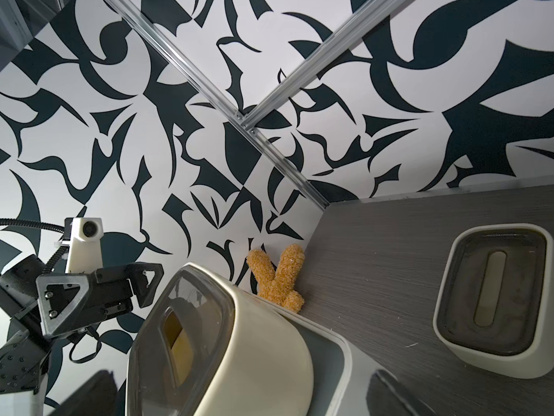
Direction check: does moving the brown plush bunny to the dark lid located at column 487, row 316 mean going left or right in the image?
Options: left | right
right

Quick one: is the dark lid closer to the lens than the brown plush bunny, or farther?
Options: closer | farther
closer

